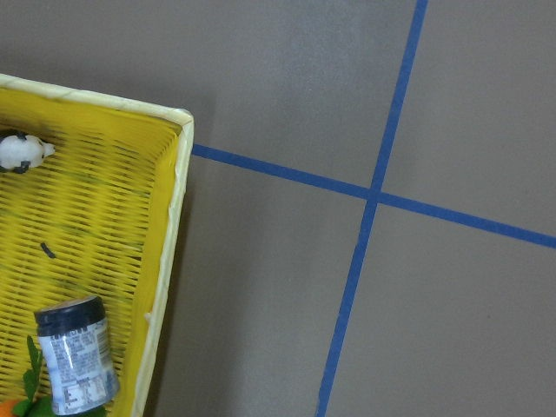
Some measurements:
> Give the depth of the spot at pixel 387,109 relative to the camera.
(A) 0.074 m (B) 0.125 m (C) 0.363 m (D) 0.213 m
(C) 0.363 m
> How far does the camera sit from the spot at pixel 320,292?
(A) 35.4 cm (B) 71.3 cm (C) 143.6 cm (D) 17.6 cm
(A) 35.4 cm
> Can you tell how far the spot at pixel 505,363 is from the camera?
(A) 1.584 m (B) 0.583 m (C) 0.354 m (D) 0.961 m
(C) 0.354 m
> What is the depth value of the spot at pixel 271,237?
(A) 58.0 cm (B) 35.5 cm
(B) 35.5 cm
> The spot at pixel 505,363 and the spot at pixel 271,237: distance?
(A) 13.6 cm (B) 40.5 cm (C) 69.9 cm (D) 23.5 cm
(D) 23.5 cm
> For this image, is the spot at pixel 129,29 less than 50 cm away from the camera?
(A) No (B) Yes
(B) Yes
